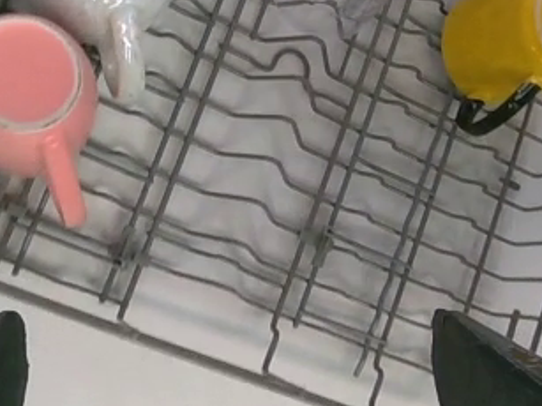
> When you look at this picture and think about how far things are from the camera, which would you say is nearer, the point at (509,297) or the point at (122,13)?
the point at (122,13)
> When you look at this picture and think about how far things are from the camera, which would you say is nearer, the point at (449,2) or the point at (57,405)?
the point at (57,405)
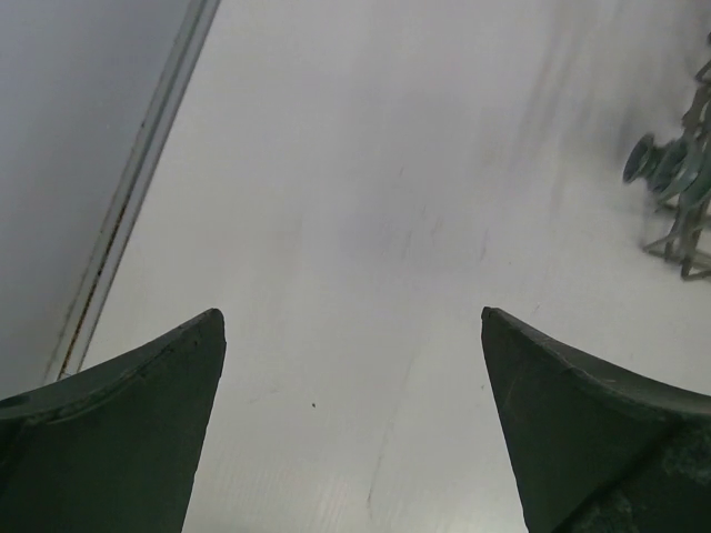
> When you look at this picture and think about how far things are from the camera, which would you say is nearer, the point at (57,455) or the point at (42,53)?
the point at (57,455)
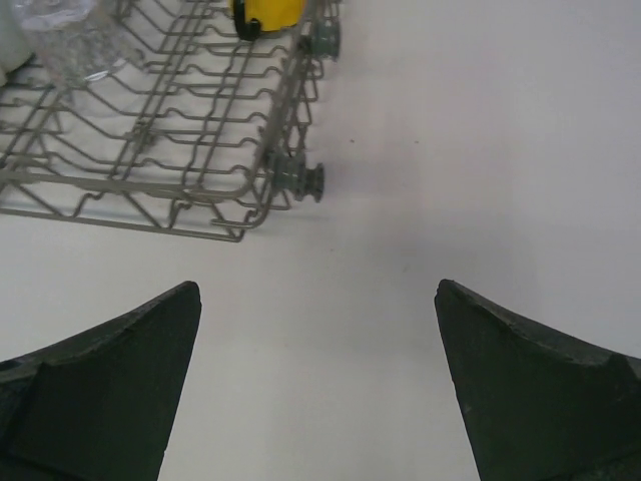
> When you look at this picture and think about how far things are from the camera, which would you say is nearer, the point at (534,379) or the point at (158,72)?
the point at (534,379)
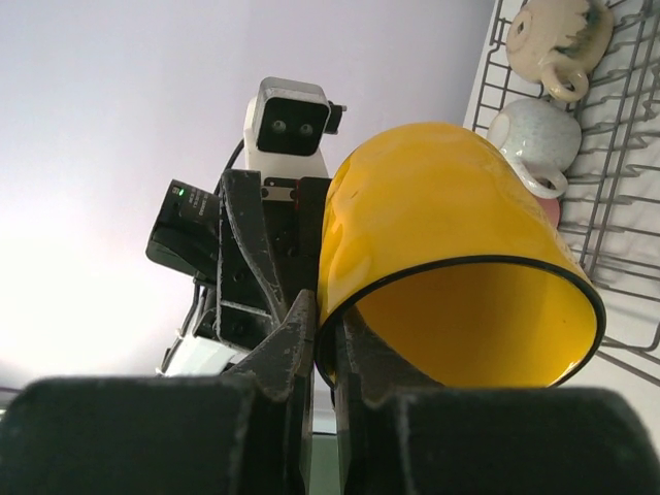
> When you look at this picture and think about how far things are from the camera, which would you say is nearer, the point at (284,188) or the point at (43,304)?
the point at (284,188)
